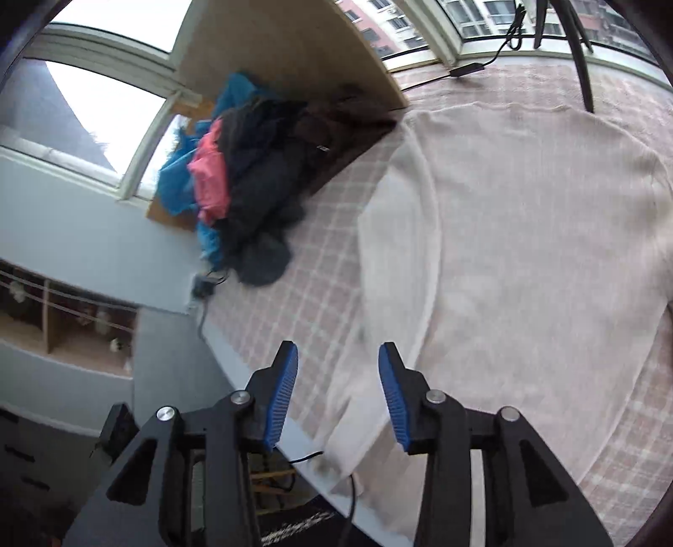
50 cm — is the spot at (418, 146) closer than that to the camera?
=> yes
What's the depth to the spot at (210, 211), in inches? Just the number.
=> 17.7
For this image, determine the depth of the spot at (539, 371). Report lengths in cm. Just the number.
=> 16.8
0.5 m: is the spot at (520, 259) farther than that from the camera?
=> no
